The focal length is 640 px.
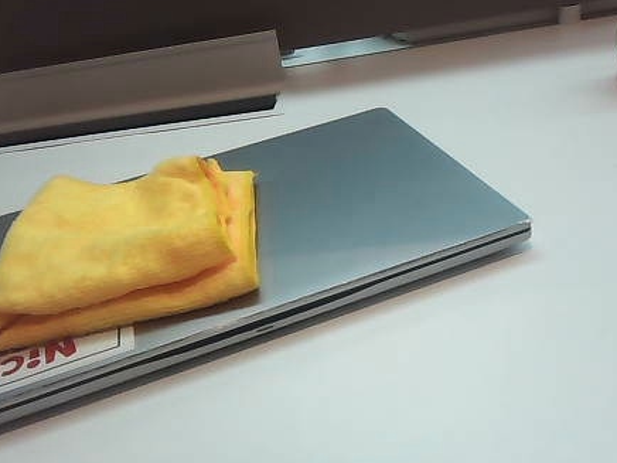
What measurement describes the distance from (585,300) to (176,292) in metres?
0.211

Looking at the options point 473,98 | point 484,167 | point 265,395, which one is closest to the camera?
point 265,395

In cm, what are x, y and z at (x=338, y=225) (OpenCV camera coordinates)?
(1.9, -0.3, 39.3)

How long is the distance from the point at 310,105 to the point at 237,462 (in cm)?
44.2

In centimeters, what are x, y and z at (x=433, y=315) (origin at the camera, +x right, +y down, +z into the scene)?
(6.6, 4.4, 33.5)

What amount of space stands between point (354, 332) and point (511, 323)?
80mm

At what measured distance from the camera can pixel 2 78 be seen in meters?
0.777

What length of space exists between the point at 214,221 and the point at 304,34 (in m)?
0.452

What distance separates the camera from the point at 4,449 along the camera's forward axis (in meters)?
0.309

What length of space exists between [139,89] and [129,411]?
1.719 ft

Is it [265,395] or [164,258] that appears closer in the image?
[265,395]

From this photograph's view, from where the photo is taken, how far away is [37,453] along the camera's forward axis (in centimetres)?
30.3

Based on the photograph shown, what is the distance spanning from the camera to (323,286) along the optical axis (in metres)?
0.342

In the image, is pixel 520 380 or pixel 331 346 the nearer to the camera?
pixel 520 380

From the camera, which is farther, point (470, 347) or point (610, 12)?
point (610, 12)

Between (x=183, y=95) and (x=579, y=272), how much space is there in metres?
0.540

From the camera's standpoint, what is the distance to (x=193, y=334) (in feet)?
1.075

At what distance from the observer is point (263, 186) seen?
1.513 feet

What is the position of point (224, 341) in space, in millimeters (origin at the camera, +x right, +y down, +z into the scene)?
(-44, 58, 334)

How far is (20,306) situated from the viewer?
33.3 cm

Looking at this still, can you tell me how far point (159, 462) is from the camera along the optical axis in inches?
11.14

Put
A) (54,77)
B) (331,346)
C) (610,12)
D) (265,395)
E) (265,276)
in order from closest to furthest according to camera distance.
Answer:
1. (265,395)
2. (331,346)
3. (265,276)
4. (610,12)
5. (54,77)

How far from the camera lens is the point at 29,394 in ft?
1.028
